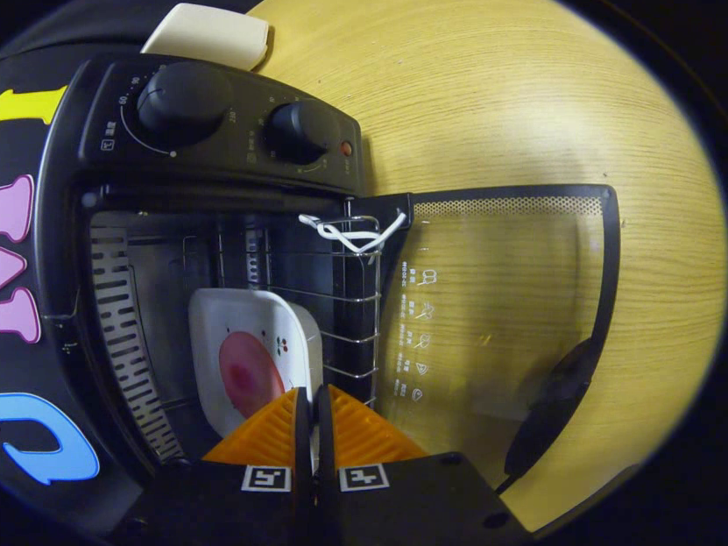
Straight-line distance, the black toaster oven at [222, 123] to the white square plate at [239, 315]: 13.5 cm.
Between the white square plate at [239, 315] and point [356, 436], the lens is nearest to point [356, 436].
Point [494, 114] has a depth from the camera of 14.1 cm.
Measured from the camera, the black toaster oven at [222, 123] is 8.7 cm away.
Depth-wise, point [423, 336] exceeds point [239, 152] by 9.0 cm.
